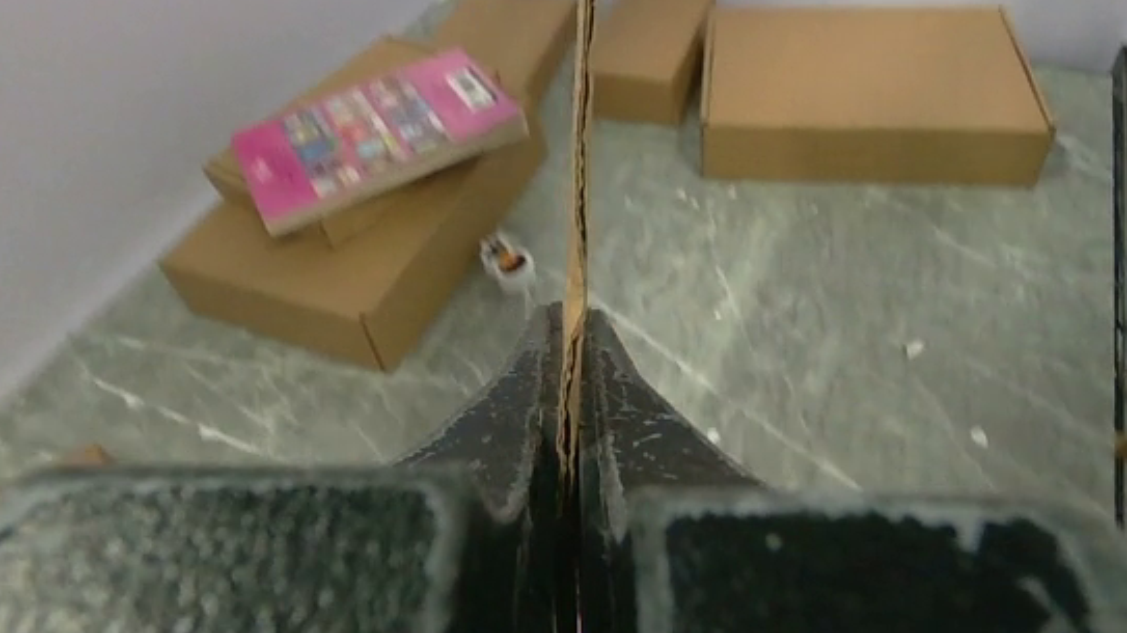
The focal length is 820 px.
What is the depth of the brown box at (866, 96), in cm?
63.5
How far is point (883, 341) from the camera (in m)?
0.547
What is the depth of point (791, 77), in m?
0.674
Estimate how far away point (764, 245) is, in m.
0.622
